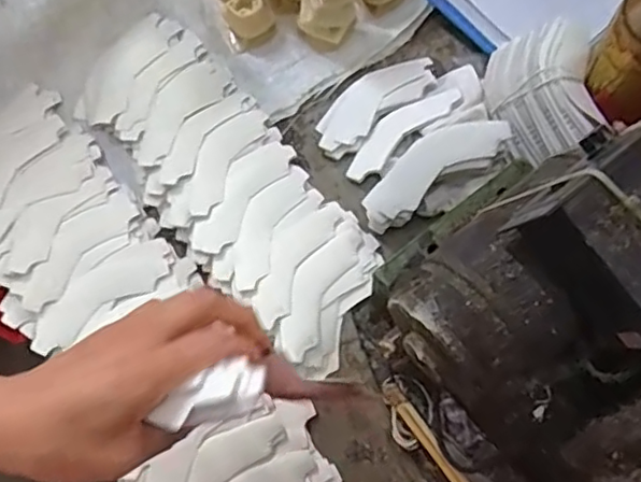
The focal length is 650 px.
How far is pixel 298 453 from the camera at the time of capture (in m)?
0.47

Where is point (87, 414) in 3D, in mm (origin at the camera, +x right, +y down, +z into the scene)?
(-104, 78, 290)

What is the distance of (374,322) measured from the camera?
51.4 cm

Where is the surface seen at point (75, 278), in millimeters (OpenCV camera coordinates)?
(-197, 30, 522)

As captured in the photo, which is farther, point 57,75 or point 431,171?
point 57,75

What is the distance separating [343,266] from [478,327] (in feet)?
0.62

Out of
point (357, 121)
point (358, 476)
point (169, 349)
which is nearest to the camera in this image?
point (169, 349)

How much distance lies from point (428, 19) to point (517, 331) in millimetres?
386

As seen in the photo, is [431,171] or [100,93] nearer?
[431,171]

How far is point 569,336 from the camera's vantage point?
14.50 inches

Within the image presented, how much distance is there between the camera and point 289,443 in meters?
0.48

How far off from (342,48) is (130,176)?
0.23 meters

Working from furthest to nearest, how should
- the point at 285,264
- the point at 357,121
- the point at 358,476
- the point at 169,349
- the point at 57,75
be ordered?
the point at 57,75, the point at 357,121, the point at 285,264, the point at 358,476, the point at 169,349

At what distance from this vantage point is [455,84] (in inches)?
22.81

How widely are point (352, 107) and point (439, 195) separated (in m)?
0.12

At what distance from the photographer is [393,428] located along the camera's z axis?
18.65 inches

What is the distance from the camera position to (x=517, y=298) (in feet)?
1.15

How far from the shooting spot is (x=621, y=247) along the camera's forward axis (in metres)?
0.31

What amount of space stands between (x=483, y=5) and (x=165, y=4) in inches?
12.20

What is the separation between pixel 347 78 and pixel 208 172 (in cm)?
16.2

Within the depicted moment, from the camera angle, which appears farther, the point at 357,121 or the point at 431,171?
the point at 357,121

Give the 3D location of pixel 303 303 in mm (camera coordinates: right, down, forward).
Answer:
(-13, 50, 512)

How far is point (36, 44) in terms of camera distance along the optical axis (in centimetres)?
64.6
